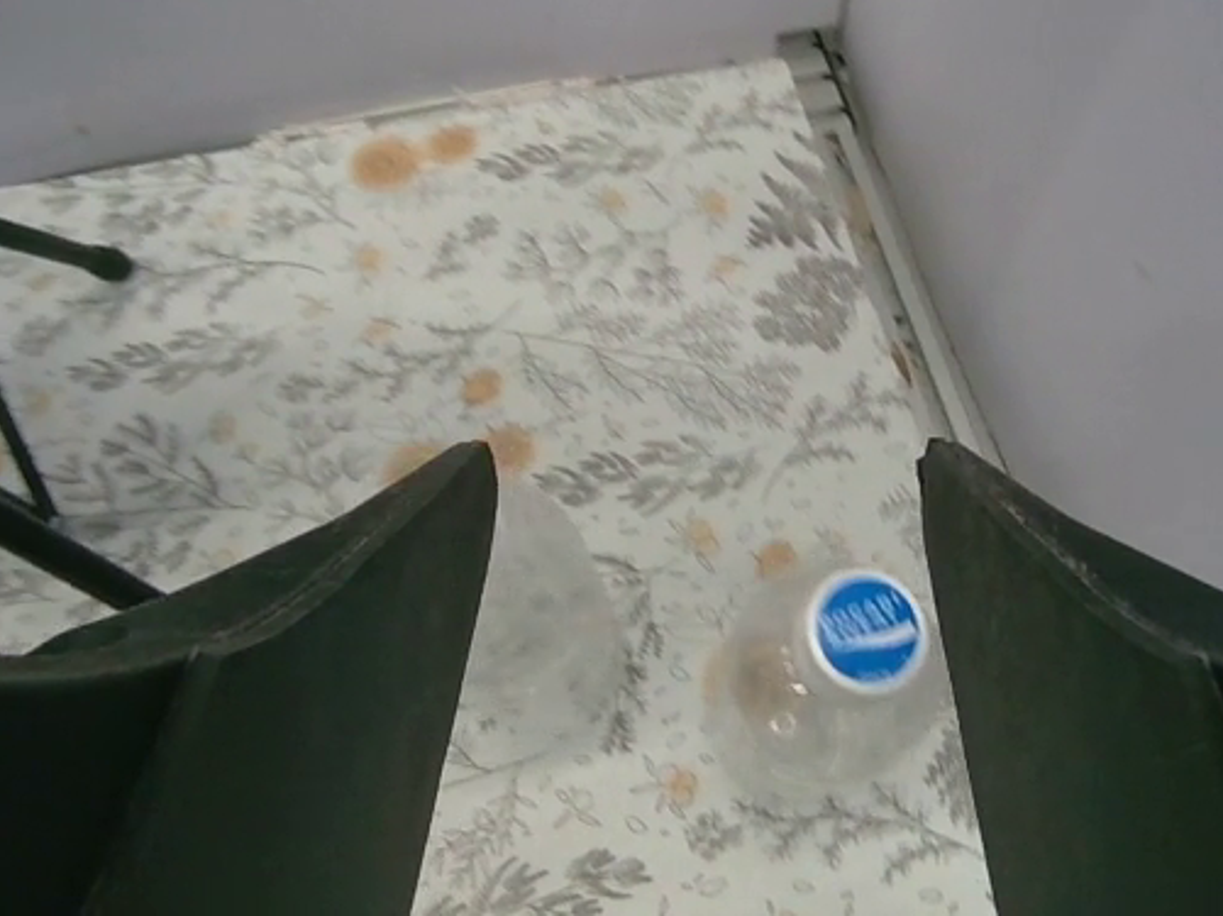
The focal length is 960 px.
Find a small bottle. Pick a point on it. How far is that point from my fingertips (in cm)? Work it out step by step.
Where the fingertips would meet: pixel (707, 464), depth ≈ 14.9 cm
Small bottle: pixel (545, 670), depth ≈ 42.0 cm
Ahead = object depth - fingertip depth = 42.0 - 14.9 = 27.1 cm
Right of the fingertips ≈ -7.4 cm
Down from the fingertips ≈ 12.6 cm
Total distance = √(ahead² + right² + down²) = √(27.1² + (-7.4)² + 12.6²) = 30.8 cm
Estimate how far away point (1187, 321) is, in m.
0.329
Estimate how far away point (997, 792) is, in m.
0.110
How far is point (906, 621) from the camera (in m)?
0.225
